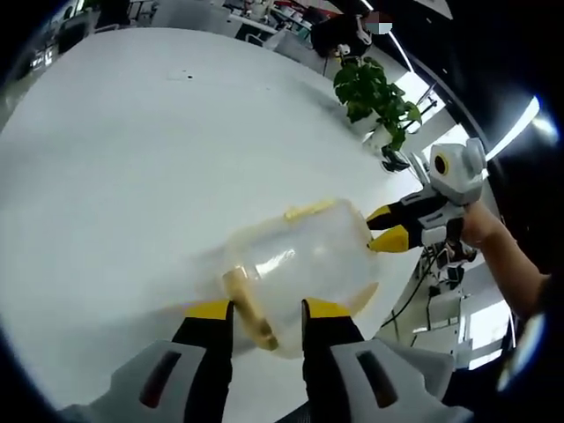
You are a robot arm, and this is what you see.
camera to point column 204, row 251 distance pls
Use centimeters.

17.9 cm

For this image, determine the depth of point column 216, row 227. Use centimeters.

19.7 cm

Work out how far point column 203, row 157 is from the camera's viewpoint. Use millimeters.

225 mm

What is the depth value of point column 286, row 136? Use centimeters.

35.2 cm

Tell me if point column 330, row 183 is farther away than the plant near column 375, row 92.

nope

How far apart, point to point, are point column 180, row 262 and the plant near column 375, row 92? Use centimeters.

66.7 cm

